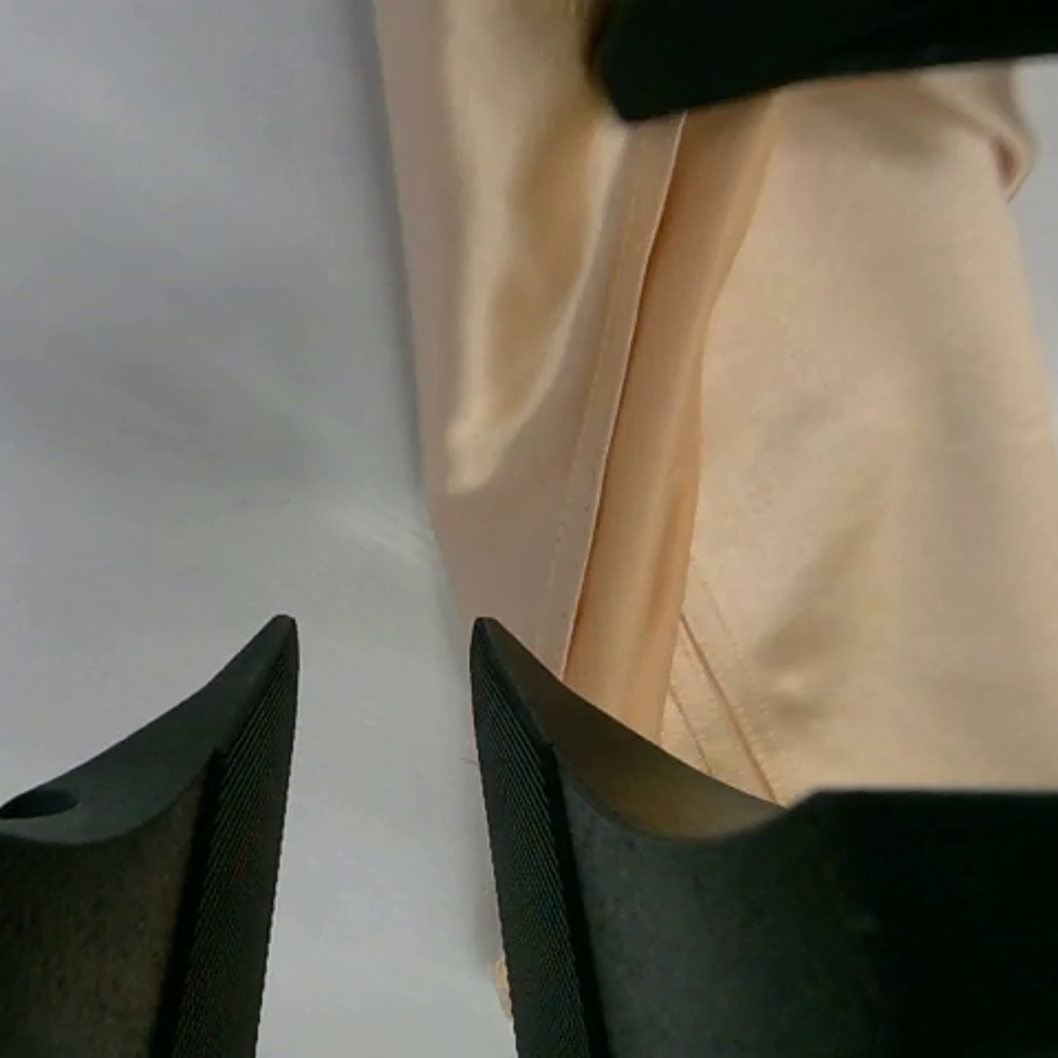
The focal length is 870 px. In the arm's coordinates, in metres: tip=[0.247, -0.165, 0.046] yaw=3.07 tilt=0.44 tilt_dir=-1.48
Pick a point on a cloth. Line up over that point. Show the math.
Cloth: pixel (739, 430)
Going straight down, the gripper lands at: (394, 552)
Error right in the image ≈ 0.065 m
Error up in the image ≈ 0.028 m
Image right, in the arm's axes = (cos(yaw), sin(yaw)) = (cos(3.07), sin(3.07)) = (-0.997, 0.072)
Image up, in the arm's axes = (-sin(yaw), cos(yaw)) = (-0.072, -0.997)
Move = error right · image right + error up · image up = 0.065 · (-0.997, 0.072) + 0.028 · (-0.072, -0.997) = (-0.067, -0.023) m
Target = tip + move = (0.247, -0.165) + (-0.067, -0.023) = (0.180, -0.188) m
Length of the move = √((-0.067)² + (-0.023)²) = 0.071 m
Lined up already (within 0.02 m)? 0.071 ≥ 0.02, so no
